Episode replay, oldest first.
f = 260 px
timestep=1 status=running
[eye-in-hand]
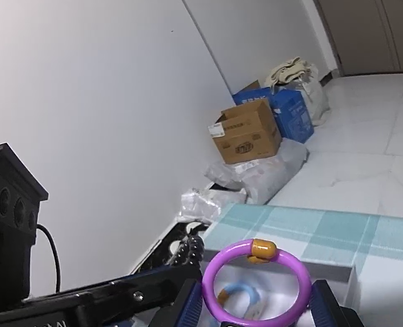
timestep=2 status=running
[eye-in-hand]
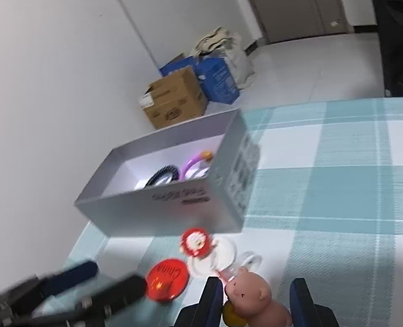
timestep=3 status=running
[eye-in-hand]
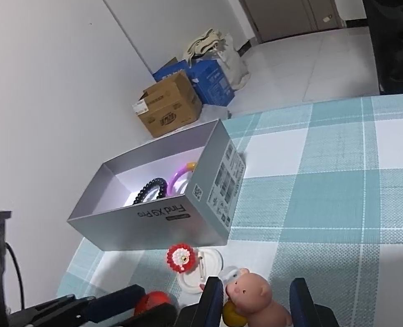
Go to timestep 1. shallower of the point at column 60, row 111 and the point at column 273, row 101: The point at column 60, row 111
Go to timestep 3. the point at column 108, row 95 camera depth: 119.0 cm
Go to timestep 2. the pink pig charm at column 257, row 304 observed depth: 9.4 cm
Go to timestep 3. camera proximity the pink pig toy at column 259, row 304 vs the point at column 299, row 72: The pink pig toy at column 259, row 304
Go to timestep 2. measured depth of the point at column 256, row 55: 218.7 cm
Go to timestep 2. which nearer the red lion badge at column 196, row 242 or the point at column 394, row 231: The point at column 394, row 231
